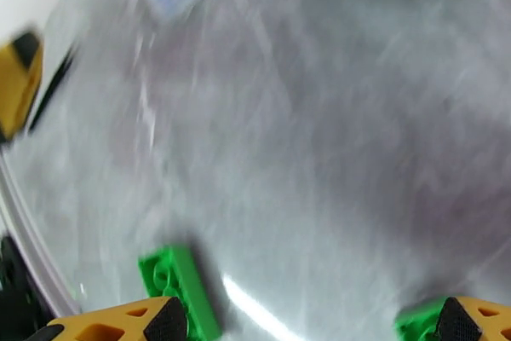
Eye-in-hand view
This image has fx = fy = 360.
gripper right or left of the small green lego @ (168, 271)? right
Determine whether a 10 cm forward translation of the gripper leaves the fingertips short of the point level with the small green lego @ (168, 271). no
